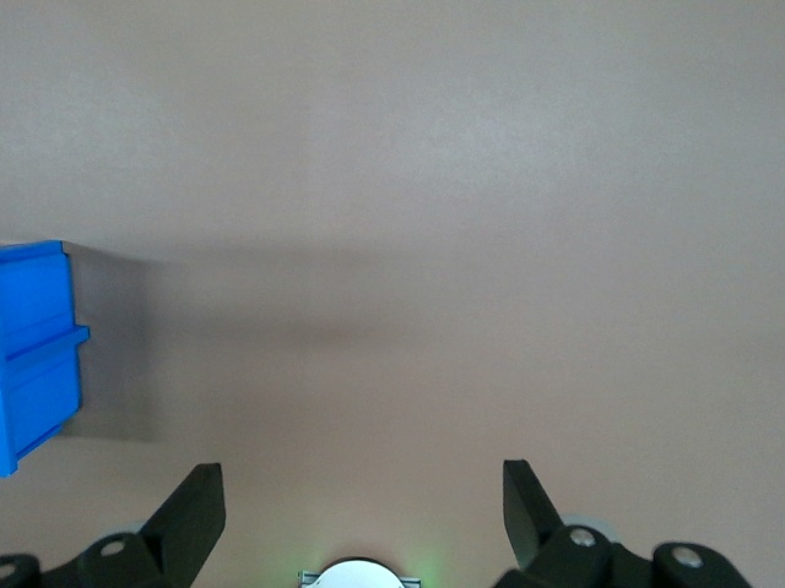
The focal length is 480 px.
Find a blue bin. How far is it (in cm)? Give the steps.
Position in the image: (39, 333)
Opposite edges: (44, 241), (44, 440)
Size in pixels = 440 - 241 = 199 px
Real size ≈ 25.1 cm
Depth = focal length × real size / size in pixels = 480 × 25.1 / 199 = 60.5 cm
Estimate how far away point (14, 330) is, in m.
0.528
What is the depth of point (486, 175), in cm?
59.1
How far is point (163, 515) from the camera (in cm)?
11.7
